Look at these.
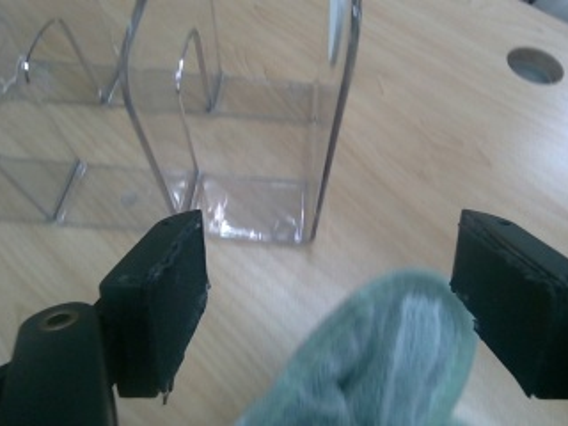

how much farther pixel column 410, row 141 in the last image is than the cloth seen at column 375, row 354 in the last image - 0.145 m
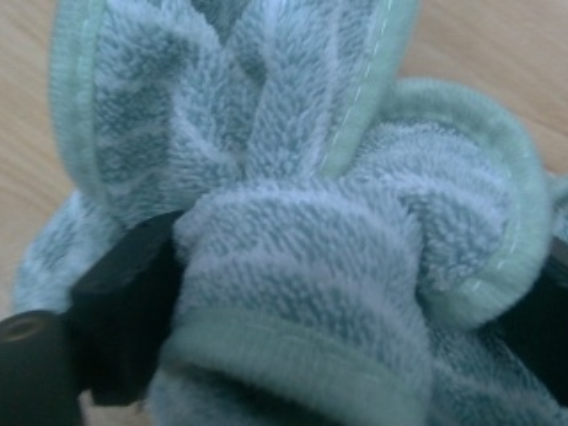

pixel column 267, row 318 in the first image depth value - 0.216 m
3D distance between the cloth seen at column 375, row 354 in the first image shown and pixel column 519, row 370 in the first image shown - 0.071 m
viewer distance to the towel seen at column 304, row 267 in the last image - 0.063 m
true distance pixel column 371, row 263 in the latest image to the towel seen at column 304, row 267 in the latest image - 0.012 m
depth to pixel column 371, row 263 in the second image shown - 0.065 m
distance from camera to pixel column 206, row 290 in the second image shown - 0.066 m
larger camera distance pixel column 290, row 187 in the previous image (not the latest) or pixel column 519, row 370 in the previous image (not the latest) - Pixel column 290, row 187 in the previous image (not the latest)
